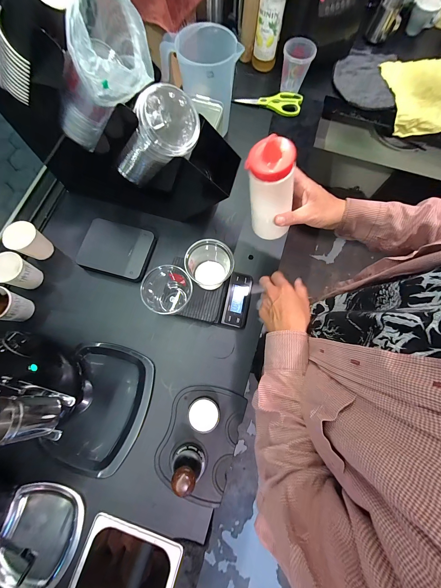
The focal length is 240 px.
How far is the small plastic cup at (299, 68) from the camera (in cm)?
69.9
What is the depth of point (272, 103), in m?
0.720
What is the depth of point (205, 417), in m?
0.454
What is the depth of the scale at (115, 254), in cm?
57.8
